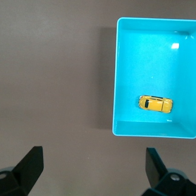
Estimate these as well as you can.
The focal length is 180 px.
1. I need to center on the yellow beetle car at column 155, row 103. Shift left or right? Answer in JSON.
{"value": "right"}
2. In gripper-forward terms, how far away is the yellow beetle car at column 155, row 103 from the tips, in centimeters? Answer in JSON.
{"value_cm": 38.0}
